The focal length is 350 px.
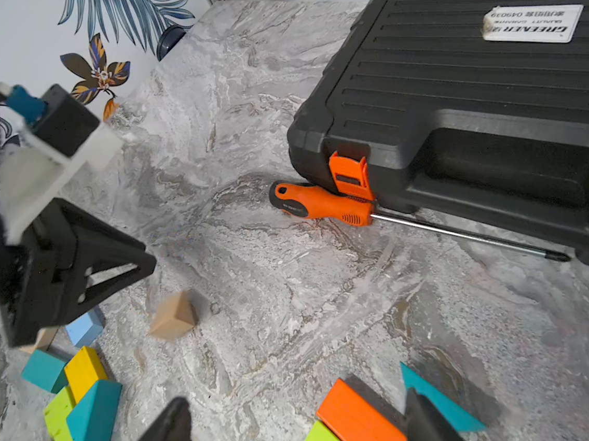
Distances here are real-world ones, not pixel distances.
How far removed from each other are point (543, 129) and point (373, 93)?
0.132 m

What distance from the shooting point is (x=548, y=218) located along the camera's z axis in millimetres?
226

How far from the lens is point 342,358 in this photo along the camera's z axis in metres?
0.279

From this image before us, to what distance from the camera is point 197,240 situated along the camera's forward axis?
405 mm

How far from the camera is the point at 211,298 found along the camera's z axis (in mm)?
356

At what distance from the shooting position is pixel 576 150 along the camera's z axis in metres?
0.224

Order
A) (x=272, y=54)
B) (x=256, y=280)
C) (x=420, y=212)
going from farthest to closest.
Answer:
(x=272, y=54)
(x=256, y=280)
(x=420, y=212)

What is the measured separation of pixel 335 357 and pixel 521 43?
27.7cm

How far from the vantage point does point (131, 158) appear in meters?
0.547

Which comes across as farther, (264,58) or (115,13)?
(115,13)

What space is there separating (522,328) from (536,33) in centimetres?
21.3

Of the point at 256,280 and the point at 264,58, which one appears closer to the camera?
the point at 256,280

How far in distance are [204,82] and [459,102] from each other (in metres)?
0.444

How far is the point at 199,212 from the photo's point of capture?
428mm

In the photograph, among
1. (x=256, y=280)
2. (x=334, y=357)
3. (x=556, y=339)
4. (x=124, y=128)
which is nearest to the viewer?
(x=556, y=339)

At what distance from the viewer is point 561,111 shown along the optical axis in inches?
9.01

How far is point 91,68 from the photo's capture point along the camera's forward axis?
2.177ft

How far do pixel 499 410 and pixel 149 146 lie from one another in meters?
0.532

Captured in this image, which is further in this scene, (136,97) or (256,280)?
(136,97)

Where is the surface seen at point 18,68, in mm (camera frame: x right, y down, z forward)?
(-458, -236, 585)

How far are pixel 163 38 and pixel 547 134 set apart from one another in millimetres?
710

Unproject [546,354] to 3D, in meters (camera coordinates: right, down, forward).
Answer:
(0.169, 0.083, 0.230)

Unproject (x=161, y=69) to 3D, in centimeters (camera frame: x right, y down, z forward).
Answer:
(-25.5, -26.9, 67.0)
